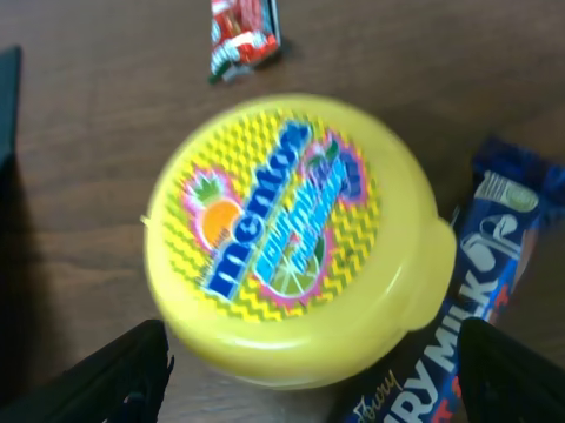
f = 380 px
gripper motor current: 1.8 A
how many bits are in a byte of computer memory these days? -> eight bits
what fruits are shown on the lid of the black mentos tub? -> the mentos tub is yellow, not black
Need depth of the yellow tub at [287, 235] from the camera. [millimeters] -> roughly 62 mm
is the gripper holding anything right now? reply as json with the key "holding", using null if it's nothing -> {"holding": null}
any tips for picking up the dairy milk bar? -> grip gently so it doesn't snap
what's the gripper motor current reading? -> 1.8 A
